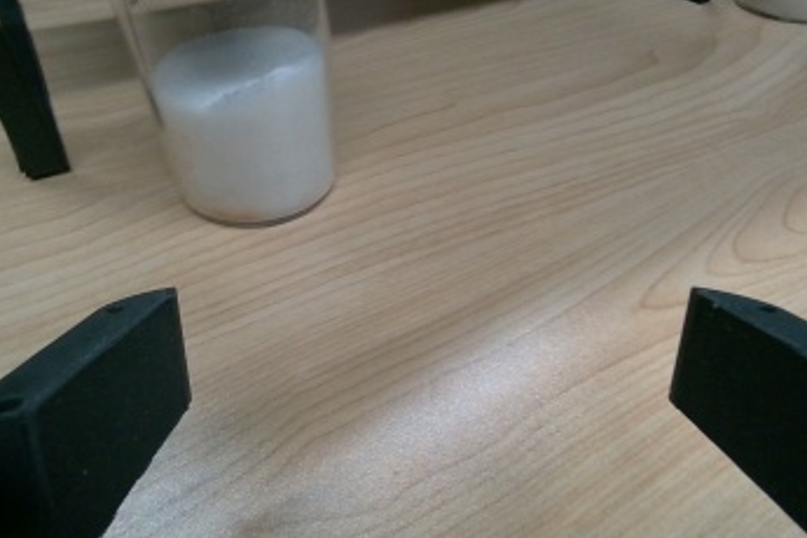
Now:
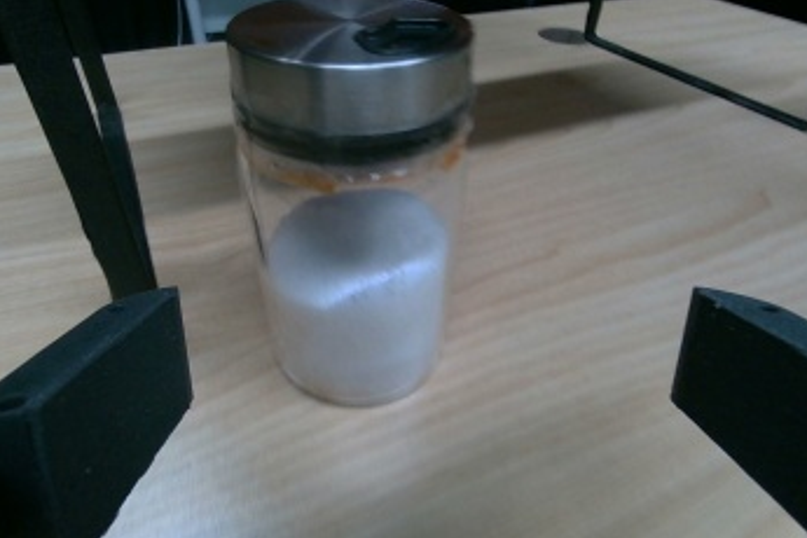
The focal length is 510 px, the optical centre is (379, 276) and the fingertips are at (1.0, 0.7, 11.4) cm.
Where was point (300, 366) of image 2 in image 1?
[195, 186]
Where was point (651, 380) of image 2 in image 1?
[526, 195]
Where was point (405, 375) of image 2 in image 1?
[296, 189]
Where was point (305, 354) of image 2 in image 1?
[196, 170]
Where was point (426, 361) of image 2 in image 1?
[316, 178]
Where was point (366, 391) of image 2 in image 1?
[258, 208]
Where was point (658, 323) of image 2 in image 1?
[540, 155]
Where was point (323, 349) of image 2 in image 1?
[210, 159]
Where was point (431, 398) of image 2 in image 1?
[324, 217]
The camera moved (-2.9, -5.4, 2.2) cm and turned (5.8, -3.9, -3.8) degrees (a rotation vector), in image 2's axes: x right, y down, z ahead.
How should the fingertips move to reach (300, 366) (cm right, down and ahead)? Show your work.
Match in image 1: (195, 186)
Lens distortion: small
With the camera's turn undone = (195, 186) rotated by (-5.8, 3.9, 3.8) degrees = (240, 229)
Shift in y = 229 - 366 = -137 px
Pixels from centre = 229 - 276 = -47 px
Depth = (focal length * move down - pixels from centre * move ahead) / shift = (510 * (-5.4) - (-47) * 2.2) / (-137) = (-2754 - (-103.4)) / (-137) = -2650.6 / (-137) = 19.3 cm
Right of the camera = (x - centre x) * depth / focal length = (300 - 379) * 19.3 / 510 = -3.0 cm
Down from the camera = (y - centre y) * depth / focal length = (366 - 276) * 19.3 / 510 = 3.4 cm
From the fingertips = (right, down, depth) - fingertips = (-3.0, 3.4, 19.3) - (1.0, 0.7, 11.4) = (-4.0, 2.7, 7.9) cm
Between the fingers? no
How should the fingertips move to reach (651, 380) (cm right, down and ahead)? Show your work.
Match in image 1: (526, 195)
Lens distortion: small
With the camera's turn undone = (526, 195) rotated by (-5.8, 3.9, 3.8) degrees = (566, 257)
Shift in y = 257 - 380 = -123 px
Pixels from centre = 257 - 276 = -19 px
Depth = (focal length * move down - pixels from centre * move ahead) / shift = (510 * (-5.4) - (-19) * 2.2) / (-123) = (-2754 - (-41.8)) / (-123) = -2712.2 / (-123) = 22.1 cm
Right of the camera = (x - centre x) * depth / focal length = (651 - 379) * 22.1 / 510 = 11.8 cm
Down from the camera = (y - centre y) * depth / focal length = (380 - 276) * 22.1 / 510 = 4.5 cm
From the fingertips = (right, down, depth) - fingertips = (11.8, 4.5, 22.1) - (1.0, 0.7, 11.4) = (10.8, 3.8, 10.7) cm
Between the fingers? no
